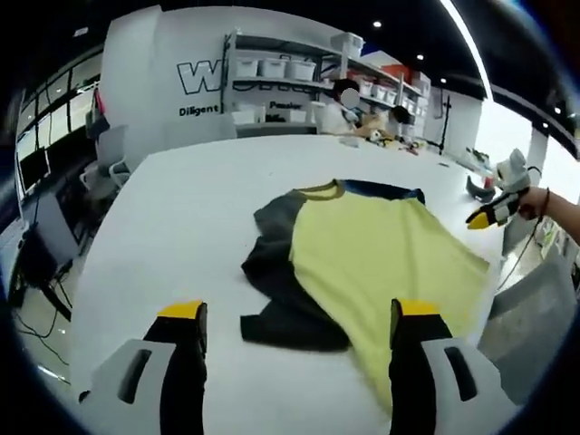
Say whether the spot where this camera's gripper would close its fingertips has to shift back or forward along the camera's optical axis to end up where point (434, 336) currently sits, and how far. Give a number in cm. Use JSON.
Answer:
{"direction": "back", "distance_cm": 7.0}

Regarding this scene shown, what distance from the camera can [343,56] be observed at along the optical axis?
6.120 ft

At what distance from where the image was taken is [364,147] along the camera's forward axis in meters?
1.023

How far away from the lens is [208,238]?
0.956 ft

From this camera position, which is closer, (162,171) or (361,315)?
(361,315)

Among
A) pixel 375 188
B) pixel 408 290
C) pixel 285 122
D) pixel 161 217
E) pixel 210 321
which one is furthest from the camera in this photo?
pixel 285 122

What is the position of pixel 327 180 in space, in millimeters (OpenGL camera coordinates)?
(92, 100, -520)

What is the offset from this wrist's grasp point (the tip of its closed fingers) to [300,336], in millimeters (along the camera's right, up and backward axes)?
(9, -68, -40)

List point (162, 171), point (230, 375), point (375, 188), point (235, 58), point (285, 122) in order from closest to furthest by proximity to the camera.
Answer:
point (230, 375) < point (375, 188) < point (162, 171) < point (235, 58) < point (285, 122)

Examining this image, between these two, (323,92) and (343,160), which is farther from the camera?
(323,92)

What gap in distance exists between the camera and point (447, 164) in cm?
110.6

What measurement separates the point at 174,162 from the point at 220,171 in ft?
0.910

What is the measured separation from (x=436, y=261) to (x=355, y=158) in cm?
60.5

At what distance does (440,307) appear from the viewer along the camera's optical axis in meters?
0.188

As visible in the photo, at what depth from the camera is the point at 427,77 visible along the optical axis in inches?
123.42

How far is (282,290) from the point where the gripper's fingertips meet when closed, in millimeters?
99

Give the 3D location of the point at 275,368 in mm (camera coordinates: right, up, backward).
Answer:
(-18, -145, -141)

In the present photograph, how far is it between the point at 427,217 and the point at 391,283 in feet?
0.695

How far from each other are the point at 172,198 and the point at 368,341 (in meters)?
0.475

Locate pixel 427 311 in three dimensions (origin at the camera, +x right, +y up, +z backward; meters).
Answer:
(0.072, -0.051, -0.076)

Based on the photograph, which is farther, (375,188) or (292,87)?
(292,87)

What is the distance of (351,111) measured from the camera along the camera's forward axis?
142.5 centimetres

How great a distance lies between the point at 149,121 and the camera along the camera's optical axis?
1.679 meters

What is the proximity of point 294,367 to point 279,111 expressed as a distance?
3006 mm

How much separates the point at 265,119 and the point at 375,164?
1.754 meters

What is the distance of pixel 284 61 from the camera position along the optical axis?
1.686 metres

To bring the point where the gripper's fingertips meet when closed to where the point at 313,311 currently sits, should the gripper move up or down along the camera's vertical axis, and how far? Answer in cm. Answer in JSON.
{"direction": "down", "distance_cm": 5.1}
